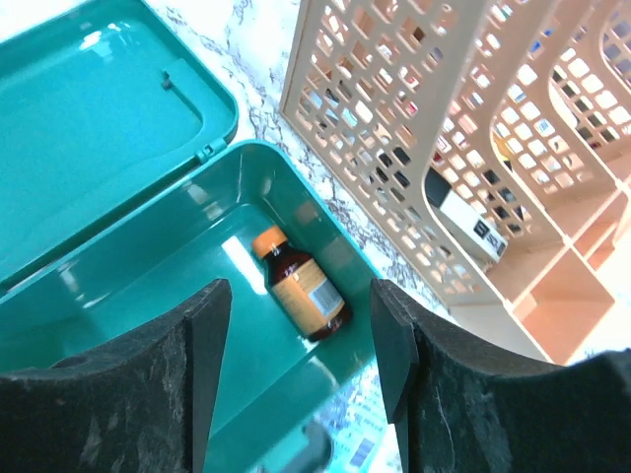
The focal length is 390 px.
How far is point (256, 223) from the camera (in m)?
0.351
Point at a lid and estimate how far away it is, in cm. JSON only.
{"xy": [112, 108], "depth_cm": 26.8}
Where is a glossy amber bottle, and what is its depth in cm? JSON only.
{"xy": [310, 298], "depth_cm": 30.5}
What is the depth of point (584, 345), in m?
0.298
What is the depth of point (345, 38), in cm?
23.6
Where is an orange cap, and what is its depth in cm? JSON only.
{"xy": [272, 236], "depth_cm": 31.6}
